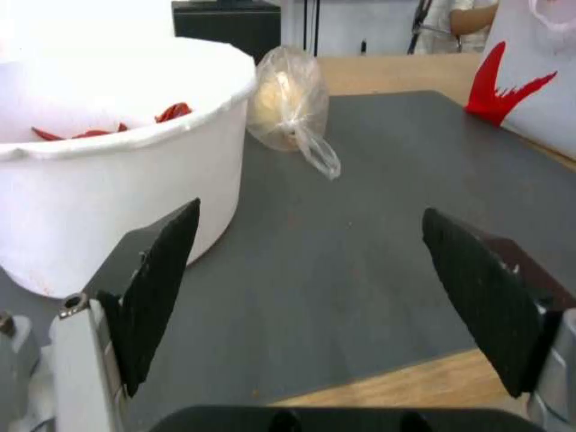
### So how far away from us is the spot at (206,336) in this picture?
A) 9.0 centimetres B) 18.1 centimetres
B

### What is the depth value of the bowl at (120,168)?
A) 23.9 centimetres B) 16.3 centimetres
B

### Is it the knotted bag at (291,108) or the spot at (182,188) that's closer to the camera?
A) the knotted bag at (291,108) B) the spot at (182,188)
B

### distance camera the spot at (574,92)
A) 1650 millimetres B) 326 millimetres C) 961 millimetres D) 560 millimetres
B

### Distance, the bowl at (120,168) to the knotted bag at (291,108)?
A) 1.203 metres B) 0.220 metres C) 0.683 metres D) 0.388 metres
B

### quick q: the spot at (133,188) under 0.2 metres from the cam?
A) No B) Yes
B

